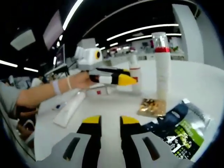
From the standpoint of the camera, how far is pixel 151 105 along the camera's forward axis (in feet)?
0.506

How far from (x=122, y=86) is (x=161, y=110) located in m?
0.191

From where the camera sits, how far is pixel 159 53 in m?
0.130

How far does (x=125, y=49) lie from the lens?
175.49 inches

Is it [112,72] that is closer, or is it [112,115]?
[112,115]

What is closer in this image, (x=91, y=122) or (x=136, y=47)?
(x=91, y=122)

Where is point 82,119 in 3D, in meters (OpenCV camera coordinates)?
(-0.074, 0.092, 0.163)

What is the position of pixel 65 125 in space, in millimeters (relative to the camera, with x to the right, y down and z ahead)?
(-117, 108, 142)

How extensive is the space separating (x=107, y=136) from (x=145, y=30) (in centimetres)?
489.6

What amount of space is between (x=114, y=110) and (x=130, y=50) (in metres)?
4.921

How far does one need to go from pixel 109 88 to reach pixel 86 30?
4.122 m

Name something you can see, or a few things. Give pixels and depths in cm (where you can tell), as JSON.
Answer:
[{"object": "tall bottle", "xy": [161, 70], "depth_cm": 14.1}, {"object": "gold sachet", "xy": [151, 106], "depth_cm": 15.1}, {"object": "dark green packet", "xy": [178, 128]}, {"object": "white tube", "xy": [70, 108], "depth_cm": 19.0}, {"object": "small bottle", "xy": [135, 75], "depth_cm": 19.7}]

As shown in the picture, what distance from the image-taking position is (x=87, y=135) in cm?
5.9

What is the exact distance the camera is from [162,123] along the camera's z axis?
9.8 cm

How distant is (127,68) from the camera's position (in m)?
0.626

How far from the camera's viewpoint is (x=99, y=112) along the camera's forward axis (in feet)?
0.594

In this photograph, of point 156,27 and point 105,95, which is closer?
point 105,95

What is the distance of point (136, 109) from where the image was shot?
0.529 feet
